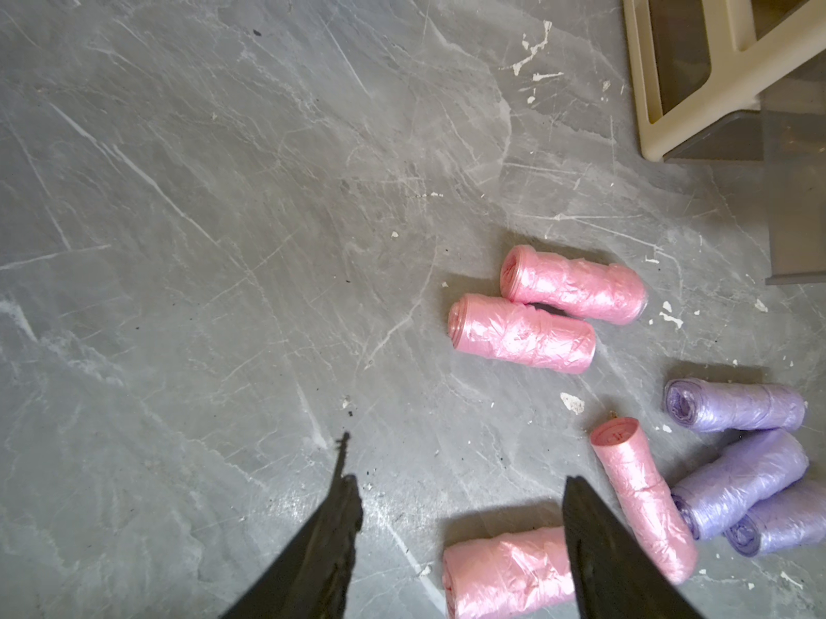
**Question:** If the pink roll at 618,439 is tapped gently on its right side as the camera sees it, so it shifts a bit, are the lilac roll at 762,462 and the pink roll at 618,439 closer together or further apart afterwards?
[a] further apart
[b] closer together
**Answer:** [a]

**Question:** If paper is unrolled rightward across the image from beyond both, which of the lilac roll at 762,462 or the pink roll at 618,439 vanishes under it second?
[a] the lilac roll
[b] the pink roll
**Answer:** [a]

